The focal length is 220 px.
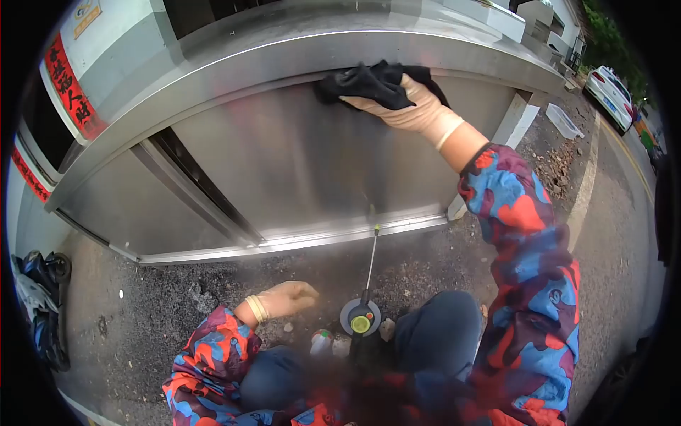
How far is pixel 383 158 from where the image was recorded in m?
0.783

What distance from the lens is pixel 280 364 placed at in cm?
38.7

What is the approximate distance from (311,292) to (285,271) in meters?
0.458

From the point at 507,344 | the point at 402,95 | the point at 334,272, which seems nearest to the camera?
the point at 507,344

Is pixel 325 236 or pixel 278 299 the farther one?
pixel 325 236

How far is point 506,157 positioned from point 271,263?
2.896 feet

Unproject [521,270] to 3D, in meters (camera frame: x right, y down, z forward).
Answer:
(0.194, 0.063, 0.166)

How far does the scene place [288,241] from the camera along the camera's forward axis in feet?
2.322

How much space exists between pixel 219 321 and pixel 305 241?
43.9 centimetres

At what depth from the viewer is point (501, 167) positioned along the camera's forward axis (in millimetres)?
212

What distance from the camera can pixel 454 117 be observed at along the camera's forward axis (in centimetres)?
25.8

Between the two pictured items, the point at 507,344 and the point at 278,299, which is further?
the point at 278,299

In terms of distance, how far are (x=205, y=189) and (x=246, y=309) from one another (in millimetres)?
292

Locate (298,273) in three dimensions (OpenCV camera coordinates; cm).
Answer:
(-17.1, 25.1, 84.8)

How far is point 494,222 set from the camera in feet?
0.802

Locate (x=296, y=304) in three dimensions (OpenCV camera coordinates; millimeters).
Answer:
(-82, 174, 375)

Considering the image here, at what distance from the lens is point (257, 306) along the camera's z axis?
32.9 cm

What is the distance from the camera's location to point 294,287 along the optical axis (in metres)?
0.395

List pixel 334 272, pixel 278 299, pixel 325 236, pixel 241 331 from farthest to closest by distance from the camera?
pixel 334 272 > pixel 325 236 > pixel 278 299 > pixel 241 331

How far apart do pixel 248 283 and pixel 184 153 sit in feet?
2.131

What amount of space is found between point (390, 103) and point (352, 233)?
55.3cm

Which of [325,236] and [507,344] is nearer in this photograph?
[507,344]

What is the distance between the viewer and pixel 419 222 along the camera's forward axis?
707 mm
